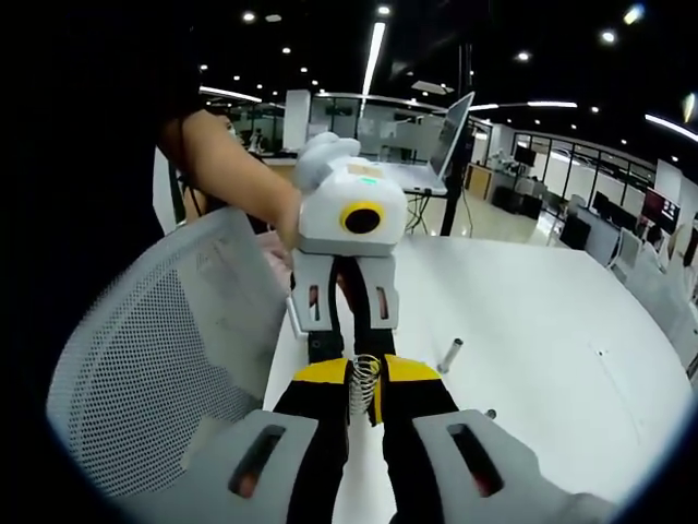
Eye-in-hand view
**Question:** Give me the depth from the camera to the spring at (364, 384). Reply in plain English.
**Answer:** That's 12 centimeters.

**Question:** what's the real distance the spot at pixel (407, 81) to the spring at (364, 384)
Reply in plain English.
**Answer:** Looks like 615 centimeters.

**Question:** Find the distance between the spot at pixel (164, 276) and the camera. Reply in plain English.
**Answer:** It's about 17 centimeters away.

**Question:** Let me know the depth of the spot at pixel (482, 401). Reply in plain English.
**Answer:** That's 21 centimeters.

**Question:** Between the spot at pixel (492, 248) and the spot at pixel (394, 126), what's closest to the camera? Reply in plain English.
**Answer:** The closer one is the spot at pixel (492, 248).

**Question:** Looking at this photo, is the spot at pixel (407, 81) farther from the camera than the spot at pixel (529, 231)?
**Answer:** yes

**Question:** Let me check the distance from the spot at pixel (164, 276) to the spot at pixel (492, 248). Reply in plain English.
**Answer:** Roughly 74 centimeters.

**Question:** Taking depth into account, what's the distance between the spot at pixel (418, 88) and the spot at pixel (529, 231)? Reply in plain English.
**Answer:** Just about 404 centimeters.

